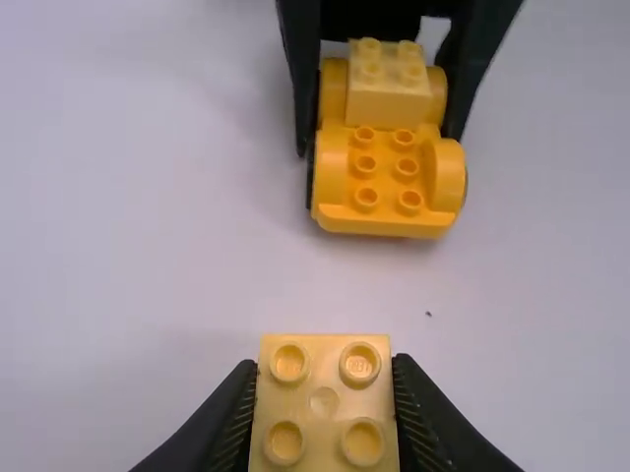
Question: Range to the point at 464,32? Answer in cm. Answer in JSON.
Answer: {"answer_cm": 14.8}

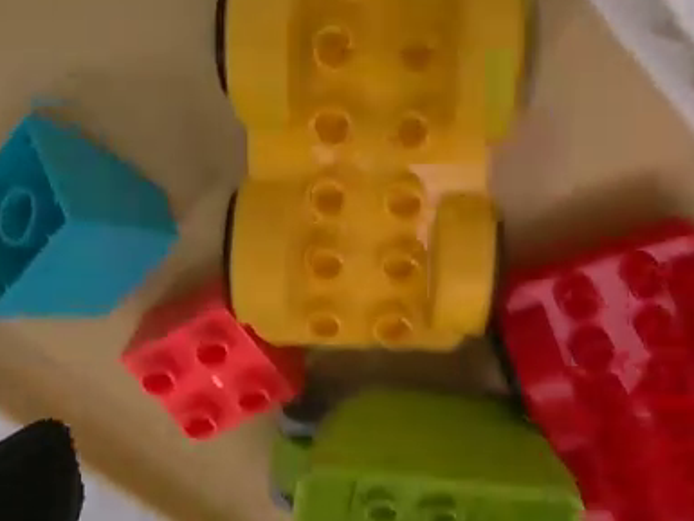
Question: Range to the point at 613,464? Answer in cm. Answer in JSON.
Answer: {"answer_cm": 18.3}

